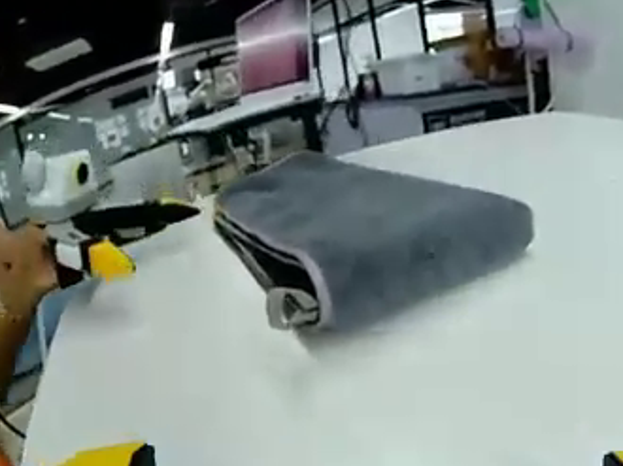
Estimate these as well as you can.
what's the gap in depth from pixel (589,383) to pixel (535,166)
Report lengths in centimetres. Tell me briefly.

33 cm behind.

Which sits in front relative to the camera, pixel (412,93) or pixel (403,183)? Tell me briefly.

Pixel (403,183), by the look of it.

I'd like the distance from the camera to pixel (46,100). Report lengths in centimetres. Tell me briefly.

506 cm.

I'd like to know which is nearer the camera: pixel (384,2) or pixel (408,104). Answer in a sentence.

It looks like pixel (408,104) is nearer.

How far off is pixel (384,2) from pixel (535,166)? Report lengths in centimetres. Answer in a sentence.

The distance is about 514 cm.

